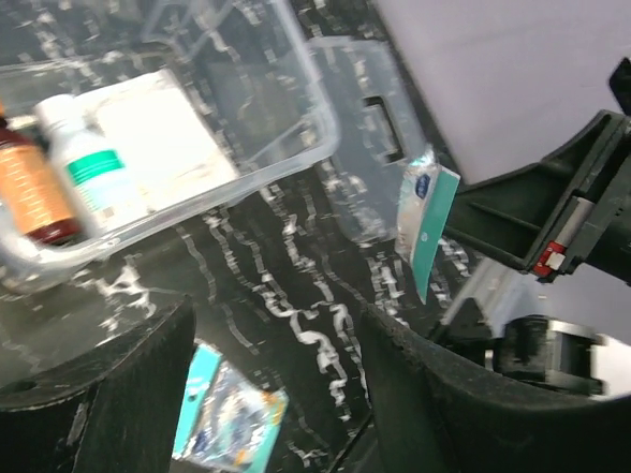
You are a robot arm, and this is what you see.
<question>Say whether the orange-capped brown bottle near column 24, row 179 is less than 97 mm from the pincer tips.
1) No
2) Yes</question>
<answer>1</answer>
<question>Distance of the white bottle near column 90, row 168 from the lens?
1) 263 mm
2) 2776 mm
3) 576 mm
4) 1265 mm</question>
<answer>1</answer>
<question>How far left or right of the fingertips is the white bottle near column 90, row 168?
1) left by 118 mm
2) right by 118 mm</question>
<answer>1</answer>
